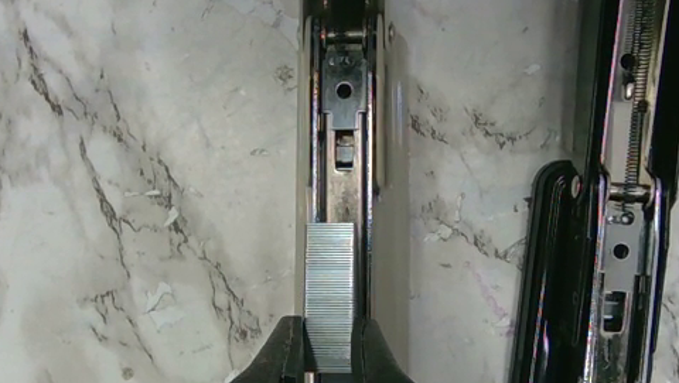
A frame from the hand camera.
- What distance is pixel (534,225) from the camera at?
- About 18 centimetres from the camera.
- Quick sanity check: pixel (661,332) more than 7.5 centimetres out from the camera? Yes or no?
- Yes
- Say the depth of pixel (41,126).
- It's about 21 centimetres away.
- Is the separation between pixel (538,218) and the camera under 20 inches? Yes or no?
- Yes
